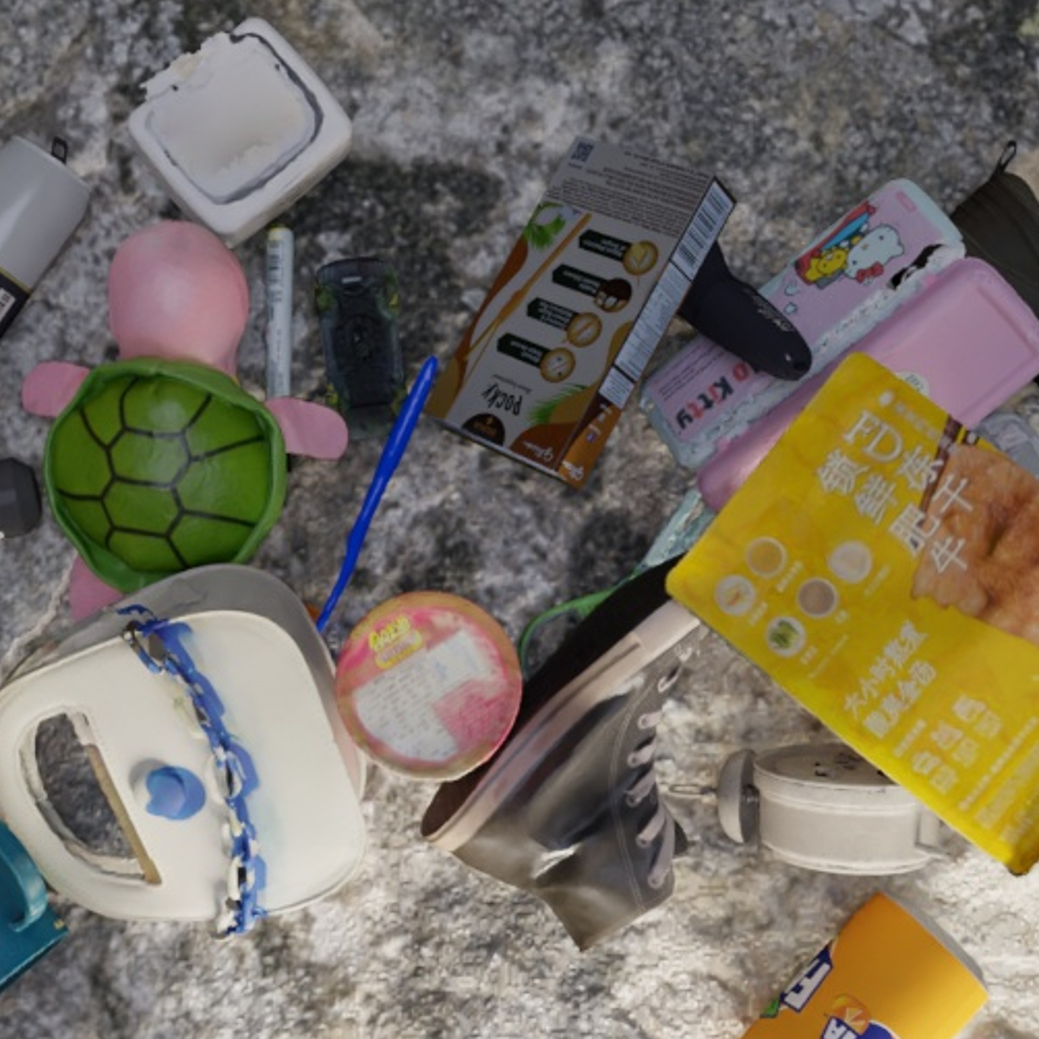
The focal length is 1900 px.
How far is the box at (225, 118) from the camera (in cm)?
108.6
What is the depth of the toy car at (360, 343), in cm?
109.4
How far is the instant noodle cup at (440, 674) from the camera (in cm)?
103.6
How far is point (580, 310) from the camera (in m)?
1.056
